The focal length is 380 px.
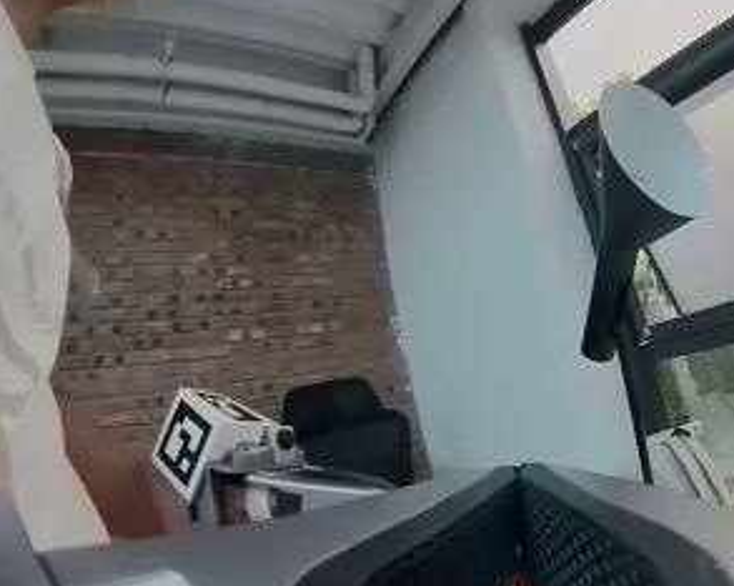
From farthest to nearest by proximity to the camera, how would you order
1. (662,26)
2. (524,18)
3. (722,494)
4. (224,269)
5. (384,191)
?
(384,191) → (224,269) → (524,18) → (662,26) → (722,494)

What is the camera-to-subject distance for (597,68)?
3.849 ft

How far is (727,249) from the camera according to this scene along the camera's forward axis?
862mm

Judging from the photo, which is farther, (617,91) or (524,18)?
(524,18)

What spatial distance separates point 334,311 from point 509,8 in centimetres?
165.8

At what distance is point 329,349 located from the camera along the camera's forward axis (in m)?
1.93

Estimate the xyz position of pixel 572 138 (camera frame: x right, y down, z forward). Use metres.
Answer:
(0.732, -0.595, 1.204)

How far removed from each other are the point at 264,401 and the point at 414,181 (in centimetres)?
125.2

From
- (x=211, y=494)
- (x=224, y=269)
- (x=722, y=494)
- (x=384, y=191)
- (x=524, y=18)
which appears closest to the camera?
(x=211, y=494)

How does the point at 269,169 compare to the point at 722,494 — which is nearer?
the point at 722,494

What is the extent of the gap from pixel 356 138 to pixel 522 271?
137.3cm

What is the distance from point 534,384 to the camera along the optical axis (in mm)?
1173

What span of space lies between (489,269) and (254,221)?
48.39 inches

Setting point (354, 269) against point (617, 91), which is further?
point (354, 269)

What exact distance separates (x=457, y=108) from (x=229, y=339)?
1.43 meters

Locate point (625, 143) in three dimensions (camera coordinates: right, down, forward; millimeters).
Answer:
(201, -126, 244)

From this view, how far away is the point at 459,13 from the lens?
4.890 ft

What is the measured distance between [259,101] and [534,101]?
4.234 feet

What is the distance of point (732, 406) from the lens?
2.561 feet

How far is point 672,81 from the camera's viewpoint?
81.3 cm

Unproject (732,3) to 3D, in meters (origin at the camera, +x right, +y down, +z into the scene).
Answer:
(1.080, -0.990, 0.641)

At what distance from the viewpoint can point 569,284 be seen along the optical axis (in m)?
1.05

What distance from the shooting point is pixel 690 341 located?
85.0 centimetres
